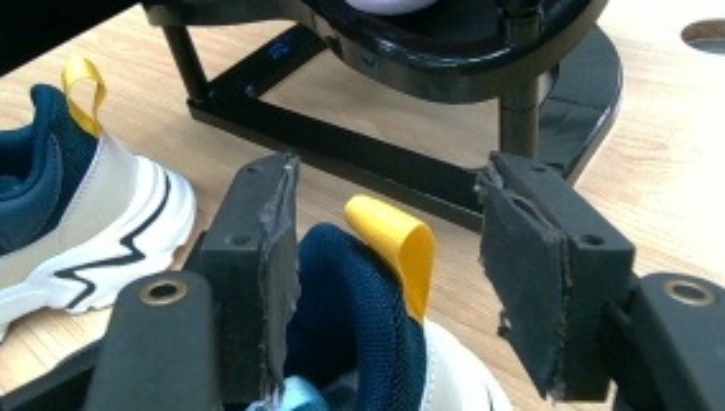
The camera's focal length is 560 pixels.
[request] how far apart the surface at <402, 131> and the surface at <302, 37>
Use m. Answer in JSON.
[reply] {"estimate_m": 0.148}
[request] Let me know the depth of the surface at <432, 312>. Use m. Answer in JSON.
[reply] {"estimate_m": 0.254}
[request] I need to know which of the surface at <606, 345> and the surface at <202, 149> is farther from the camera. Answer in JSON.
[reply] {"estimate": "surface at <202, 149>"}
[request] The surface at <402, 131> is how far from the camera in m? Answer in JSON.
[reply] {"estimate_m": 0.352}
